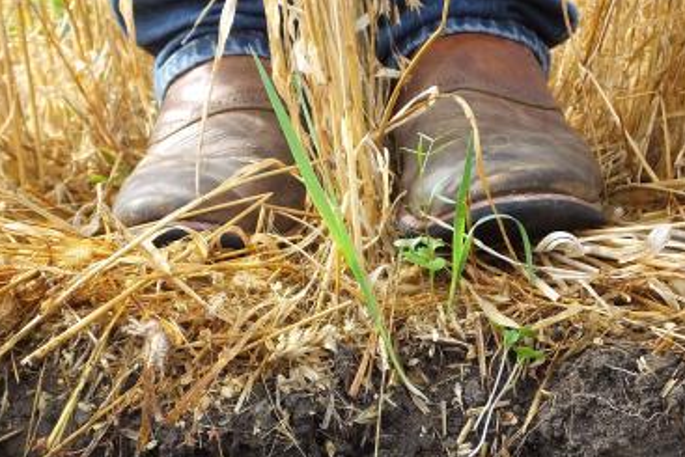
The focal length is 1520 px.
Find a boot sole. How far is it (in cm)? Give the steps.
Location: (516, 209)
Edge pixels: (398, 226), (601, 211)
Span in pixels = √((601 − 398)² + (226 − 211)²) = 204 px
True span ≈ 11.3 cm
Distance from the camera = focal length × true span ÷ span in pixels = 1520 × 11.3 ÷ 204 = 84.2 cm
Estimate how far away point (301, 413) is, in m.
0.796
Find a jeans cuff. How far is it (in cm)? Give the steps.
Location: (480, 28)
Edge pixels: (396, 41), (544, 41)
Span in pixels = 544 − 396 = 148 px
True span ≈ 9.1 cm
Distance from the camera = focal length × true span ÷ span in pixels = 1520 × 9.1 ÷ 148 = 93.5 cm
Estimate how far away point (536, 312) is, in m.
0.813
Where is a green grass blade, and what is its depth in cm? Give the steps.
Location: (333, 224)
Edge pixels: (254, 56), (422, 400)
Span in pixels = √((422 − 254)² + (400 − 56)²) = 383 px
True span ≈ 19.4 cm
Distance from the camera = focal length × true span ÷ span in pixels = 1520 × 19.4 ÷ 383 = 77.0 cm
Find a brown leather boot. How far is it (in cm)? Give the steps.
Location: (506, 137)
Edge pixels: (420, 60), (568, 228)
Span in pixels = √((568 − 420)² + (228 − 60)²) = 224 px
True span ≈ 12.8 cm
Distance from the camera = focal length × true span ÷ span in pixels = 1520 × 12.8 ÷ 224 = 86.9 cm
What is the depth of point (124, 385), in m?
0.820
